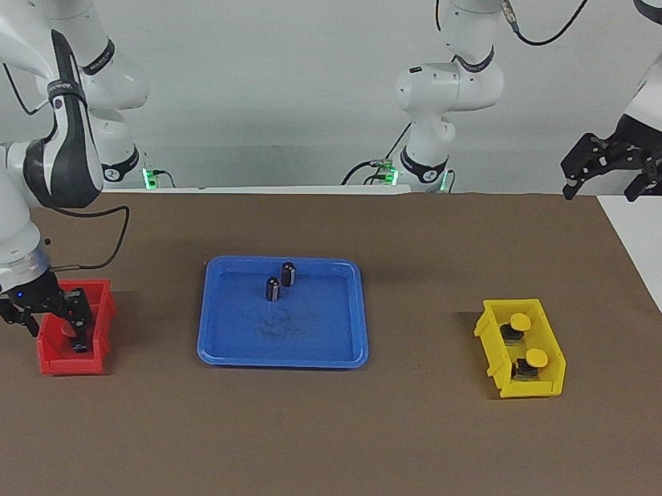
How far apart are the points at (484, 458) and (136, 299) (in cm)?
74.0
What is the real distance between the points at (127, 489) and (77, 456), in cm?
11.1
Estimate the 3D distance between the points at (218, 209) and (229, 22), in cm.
69.3
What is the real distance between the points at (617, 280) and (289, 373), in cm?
77.5
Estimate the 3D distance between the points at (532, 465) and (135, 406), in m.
0.71
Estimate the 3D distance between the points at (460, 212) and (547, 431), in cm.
54.7
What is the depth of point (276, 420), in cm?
90.1
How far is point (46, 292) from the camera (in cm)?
75.1
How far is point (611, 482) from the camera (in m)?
0.85
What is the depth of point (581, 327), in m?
1.03
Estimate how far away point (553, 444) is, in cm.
88.3
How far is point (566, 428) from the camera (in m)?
0.90
